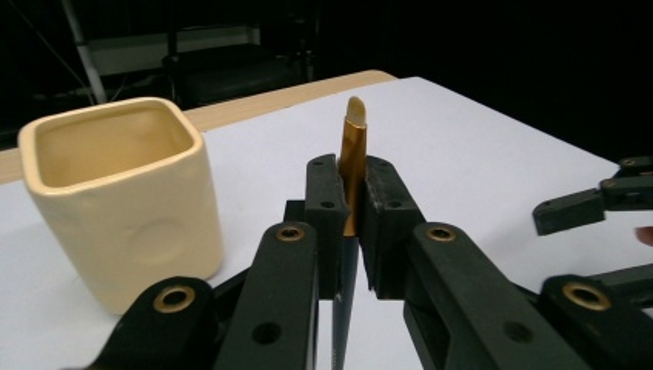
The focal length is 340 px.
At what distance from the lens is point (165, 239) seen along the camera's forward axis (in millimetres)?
194

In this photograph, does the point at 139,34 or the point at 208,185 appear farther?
the point at 139,34

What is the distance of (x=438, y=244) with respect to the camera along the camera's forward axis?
7.1 cm

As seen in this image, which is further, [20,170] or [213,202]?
[20,170]

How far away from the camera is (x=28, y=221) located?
276mm

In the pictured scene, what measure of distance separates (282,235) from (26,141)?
0.185m

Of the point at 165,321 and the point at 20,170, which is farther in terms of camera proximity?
the point at 20,170

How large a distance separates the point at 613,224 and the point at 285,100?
439 mm

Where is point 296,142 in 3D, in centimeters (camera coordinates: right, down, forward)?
(-3.6, -5.1, 39.8)

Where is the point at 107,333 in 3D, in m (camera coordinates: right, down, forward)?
(-0.139, 0.094, 0.209)

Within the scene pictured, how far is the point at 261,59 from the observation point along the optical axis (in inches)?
49.26

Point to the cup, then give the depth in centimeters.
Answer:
(122, 201), 16.4 centimeters

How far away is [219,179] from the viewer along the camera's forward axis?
1.096 feet

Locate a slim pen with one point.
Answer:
(353, 145)

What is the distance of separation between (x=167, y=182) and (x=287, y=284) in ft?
0.458

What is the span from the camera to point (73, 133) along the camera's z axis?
8.02 inches

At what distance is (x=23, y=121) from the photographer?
1495mm

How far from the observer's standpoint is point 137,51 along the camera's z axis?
149.2 cm

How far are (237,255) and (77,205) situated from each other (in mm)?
129
